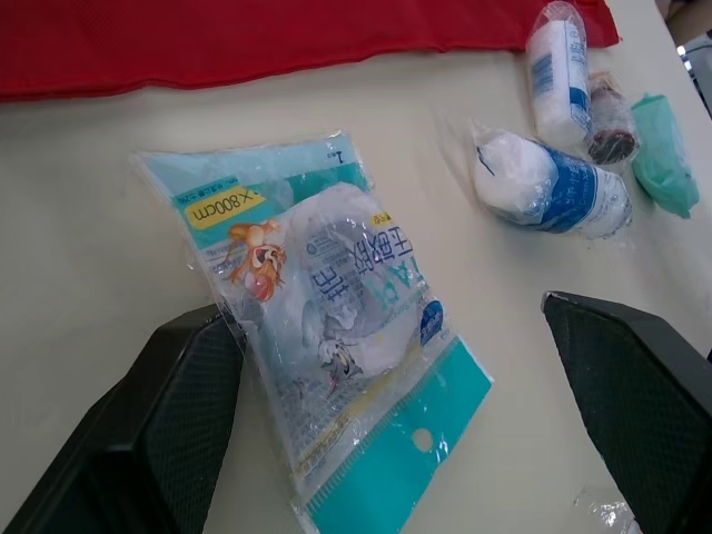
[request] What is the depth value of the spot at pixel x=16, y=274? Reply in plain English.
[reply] The camera is 3.2in from the spot at pixel x=16, y=274.
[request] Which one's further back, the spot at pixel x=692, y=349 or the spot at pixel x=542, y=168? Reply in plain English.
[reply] The spot at pixel x=542, y=168, by depth.
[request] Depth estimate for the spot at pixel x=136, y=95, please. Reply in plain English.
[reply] 4.1in, roughly.
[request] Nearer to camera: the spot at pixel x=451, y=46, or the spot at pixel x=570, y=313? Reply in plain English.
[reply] The spot at pixel x=570, y=313 is nearer the lens.
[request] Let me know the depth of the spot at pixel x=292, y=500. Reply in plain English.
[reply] I'd estimate 3.8in.
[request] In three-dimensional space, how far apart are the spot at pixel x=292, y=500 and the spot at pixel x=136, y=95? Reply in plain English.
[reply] 4.0in or so.
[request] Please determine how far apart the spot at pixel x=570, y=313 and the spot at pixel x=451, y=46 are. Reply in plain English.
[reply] approx 6.1in
